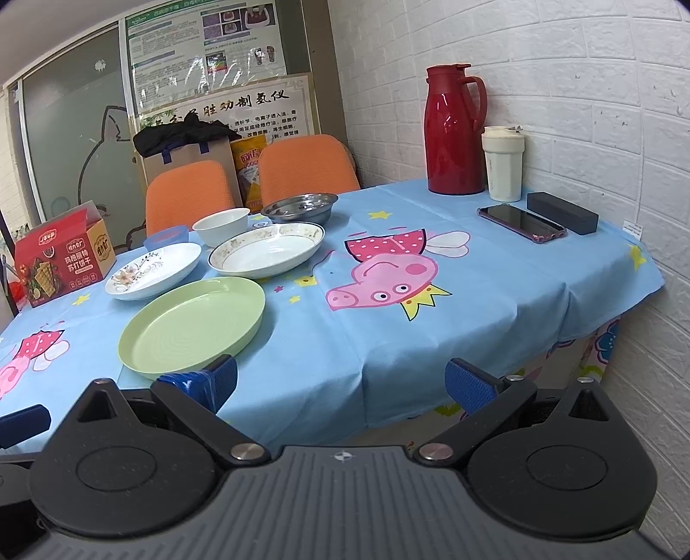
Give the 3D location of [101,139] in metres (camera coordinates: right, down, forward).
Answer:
(-1.292, -0.745, 1.222)

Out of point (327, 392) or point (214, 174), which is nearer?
point (327, 392)

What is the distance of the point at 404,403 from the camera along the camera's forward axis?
266 millimetres

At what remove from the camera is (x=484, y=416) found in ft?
0.223

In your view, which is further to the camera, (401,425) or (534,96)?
(534,96)

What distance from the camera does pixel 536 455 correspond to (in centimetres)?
4.8

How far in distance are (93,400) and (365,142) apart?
148.1 cm

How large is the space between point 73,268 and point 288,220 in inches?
18.82

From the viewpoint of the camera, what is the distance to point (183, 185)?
1.046 metres

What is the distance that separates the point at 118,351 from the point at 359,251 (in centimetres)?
34.2

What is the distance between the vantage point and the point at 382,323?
302mm

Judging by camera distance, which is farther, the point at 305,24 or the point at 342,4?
the point at 305,24

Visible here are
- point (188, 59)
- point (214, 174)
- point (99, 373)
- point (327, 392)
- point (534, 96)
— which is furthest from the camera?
point (188, 59)

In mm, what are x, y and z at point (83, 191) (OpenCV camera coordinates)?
(-1452, -491, 1290)

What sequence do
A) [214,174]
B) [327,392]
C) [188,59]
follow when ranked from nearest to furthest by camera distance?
[327,392] < [214,174] < [188,59]

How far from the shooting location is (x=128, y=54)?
1047 mm

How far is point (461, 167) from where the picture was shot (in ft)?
2.100

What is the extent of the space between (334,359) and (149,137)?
1.457 meters

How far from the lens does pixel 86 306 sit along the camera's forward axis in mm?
435

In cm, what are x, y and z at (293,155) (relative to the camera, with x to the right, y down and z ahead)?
(-20.0, -47.4, 115.8)

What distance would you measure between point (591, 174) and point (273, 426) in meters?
0.593

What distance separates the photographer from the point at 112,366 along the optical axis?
0.926 ft

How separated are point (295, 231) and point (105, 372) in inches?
14.30
